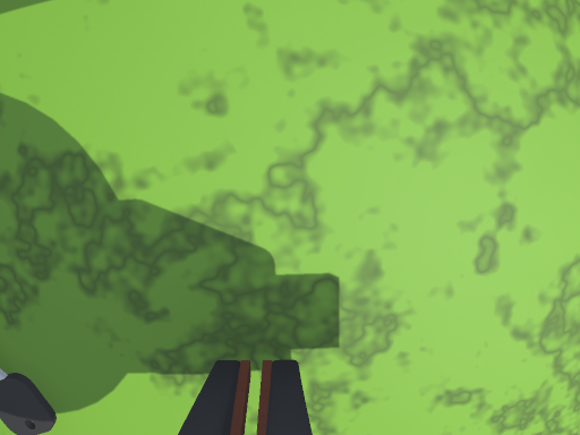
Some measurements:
Q: left/right distance from the fingertips to the key
Roughly is fine. Reply in plain English.
A: Seen from the wrist camera, the key is offset from the fingertips by 8 centimeters left.
Q: Before grasping the surface at column 238, row 121, what lateral and vertical alignment move is needed? Roughly is fine. Reply in plain English.
A: To center the surface at column 238, row 121 on the tool axis, the gripper moves 0 centimeters left and 6 centimeters up.
Q: Is the fingertip distance to the surface at column 343, row 143 shorter than 9.1 centimeters?
A: Yes
Q: Operator here: in the gripper camera, should I jog up or down to aim at the key? Reply in plain English.
A: In image space, the end effector points at the key after moving down.
